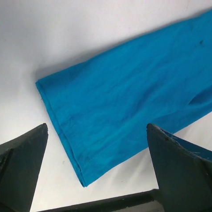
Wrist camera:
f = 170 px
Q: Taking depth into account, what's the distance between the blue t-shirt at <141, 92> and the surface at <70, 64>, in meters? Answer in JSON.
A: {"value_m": 0.113}
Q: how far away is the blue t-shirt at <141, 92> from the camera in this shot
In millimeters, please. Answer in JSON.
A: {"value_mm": 249}
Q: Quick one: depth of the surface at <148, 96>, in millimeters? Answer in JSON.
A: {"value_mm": 260}
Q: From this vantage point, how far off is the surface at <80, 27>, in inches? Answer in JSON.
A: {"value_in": 6.7}
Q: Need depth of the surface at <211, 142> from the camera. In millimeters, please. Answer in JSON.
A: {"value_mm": 479}
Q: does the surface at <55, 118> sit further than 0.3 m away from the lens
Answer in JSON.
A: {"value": false}
